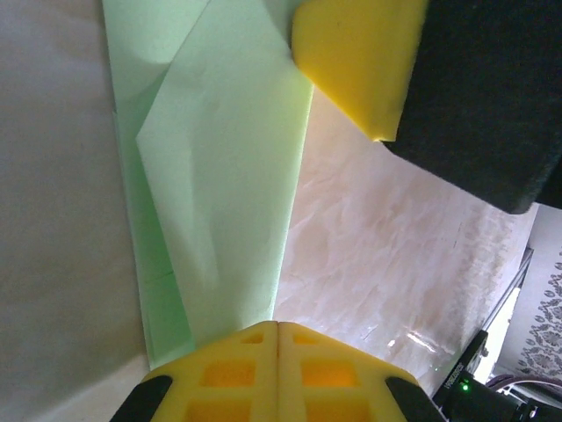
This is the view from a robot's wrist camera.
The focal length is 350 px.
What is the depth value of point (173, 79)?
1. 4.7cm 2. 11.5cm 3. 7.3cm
3. 7.3cm
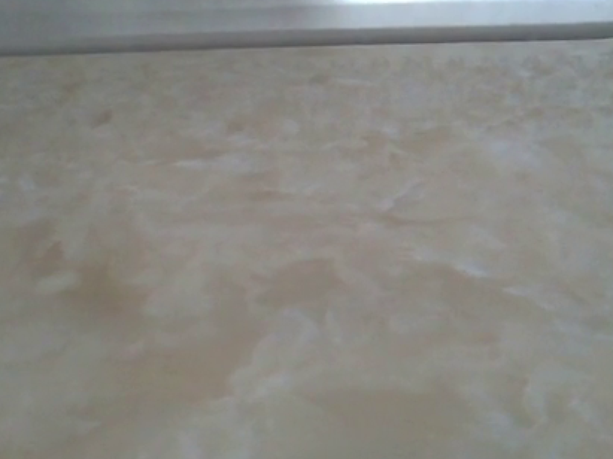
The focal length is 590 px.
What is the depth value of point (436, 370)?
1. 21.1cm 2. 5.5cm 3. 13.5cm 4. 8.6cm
1. 21.1cm
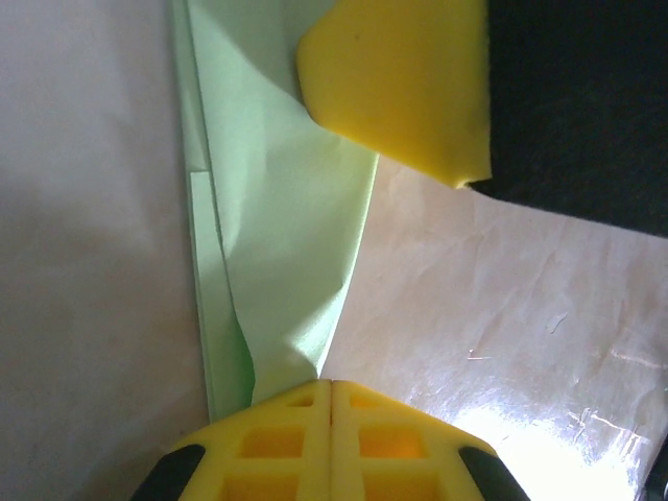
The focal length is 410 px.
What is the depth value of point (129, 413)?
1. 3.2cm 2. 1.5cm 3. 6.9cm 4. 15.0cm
3. 6.9cm
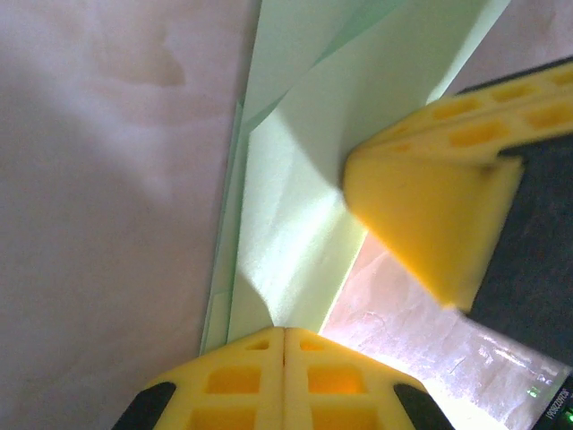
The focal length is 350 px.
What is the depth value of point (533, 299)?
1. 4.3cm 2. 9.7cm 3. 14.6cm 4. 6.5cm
4. 6.5cm
